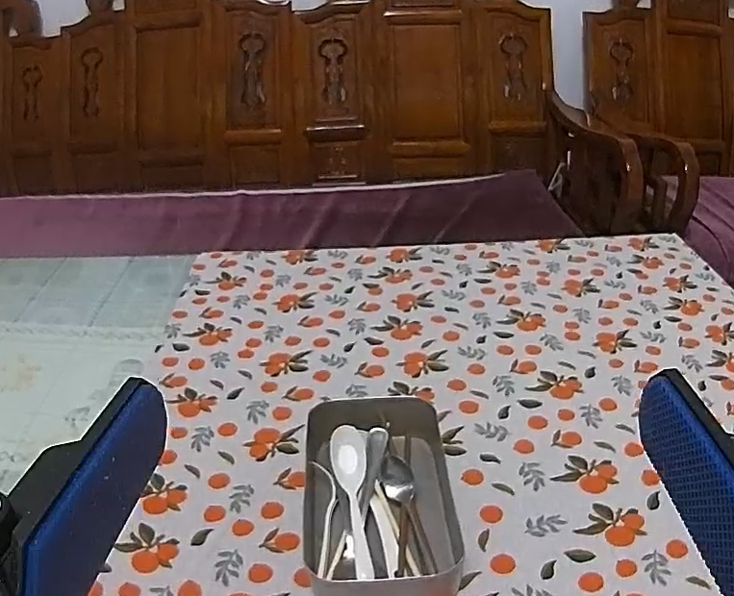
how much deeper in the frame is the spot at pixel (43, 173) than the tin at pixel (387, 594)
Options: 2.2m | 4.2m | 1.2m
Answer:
1.2m
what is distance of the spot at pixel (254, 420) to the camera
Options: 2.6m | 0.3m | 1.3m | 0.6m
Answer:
0.6m
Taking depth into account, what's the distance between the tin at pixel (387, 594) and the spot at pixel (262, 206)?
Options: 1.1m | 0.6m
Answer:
1.1m
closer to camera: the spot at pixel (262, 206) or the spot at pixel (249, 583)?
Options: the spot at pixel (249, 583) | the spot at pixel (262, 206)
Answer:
the spot at pixel (249, 583)
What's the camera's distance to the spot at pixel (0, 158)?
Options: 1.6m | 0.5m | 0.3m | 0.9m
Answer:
1.6m
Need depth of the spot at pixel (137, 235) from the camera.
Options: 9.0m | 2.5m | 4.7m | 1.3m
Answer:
1.3m
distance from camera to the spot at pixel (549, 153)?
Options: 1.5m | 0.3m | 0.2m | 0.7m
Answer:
1.5m
